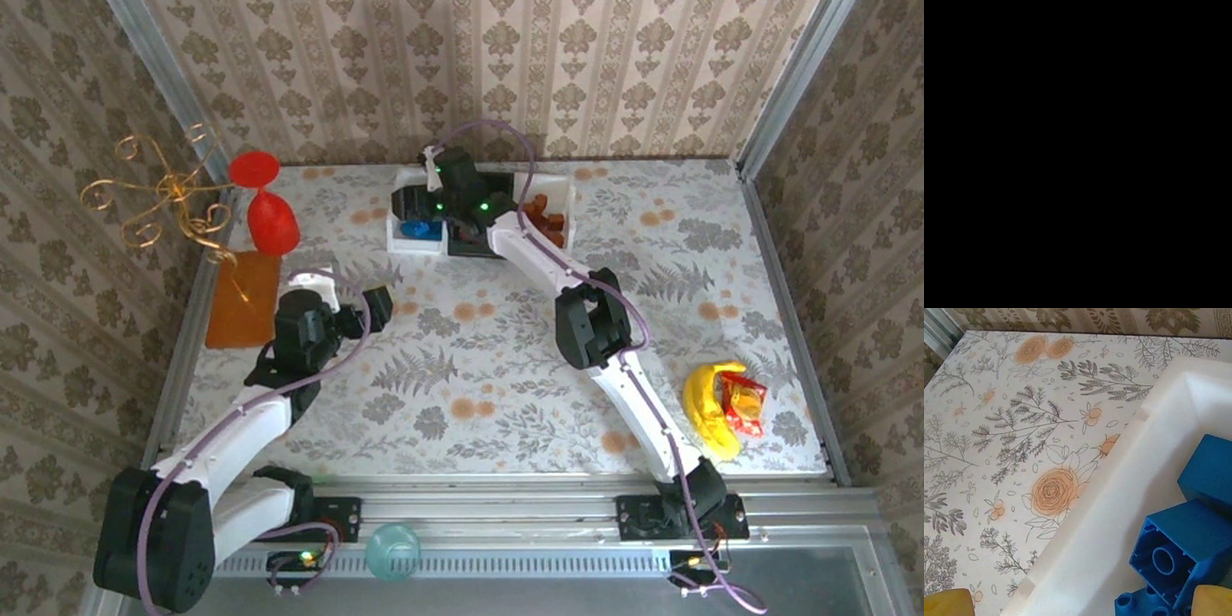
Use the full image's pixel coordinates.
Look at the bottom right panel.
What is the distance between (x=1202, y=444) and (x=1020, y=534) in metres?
0.14

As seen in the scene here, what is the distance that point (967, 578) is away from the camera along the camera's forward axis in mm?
253

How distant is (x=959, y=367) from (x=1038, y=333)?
0.12 meters

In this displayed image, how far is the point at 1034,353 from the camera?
359 mm

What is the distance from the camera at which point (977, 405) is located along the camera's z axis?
0.36 m

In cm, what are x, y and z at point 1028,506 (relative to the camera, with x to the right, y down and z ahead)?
(-3.8, 3.4, 26.1)

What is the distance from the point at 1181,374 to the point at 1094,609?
121mm

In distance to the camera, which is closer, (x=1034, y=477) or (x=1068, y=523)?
(x=1068, y=523)

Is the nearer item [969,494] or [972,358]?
[969,494]

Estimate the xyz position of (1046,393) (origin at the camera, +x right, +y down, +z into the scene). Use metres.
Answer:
(-0.029, -0.063, 0.318)

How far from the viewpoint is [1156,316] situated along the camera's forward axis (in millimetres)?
291

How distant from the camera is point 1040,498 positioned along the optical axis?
0.26 metres

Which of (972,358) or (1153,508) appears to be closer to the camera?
(1153,508)

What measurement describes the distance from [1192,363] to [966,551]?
0.702ft

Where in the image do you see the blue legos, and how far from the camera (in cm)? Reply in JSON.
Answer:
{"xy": [1207, 537], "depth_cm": 14.7}

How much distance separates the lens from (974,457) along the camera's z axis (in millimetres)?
321

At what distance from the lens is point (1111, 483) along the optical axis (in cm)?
14.4

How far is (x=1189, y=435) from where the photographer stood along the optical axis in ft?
0.56
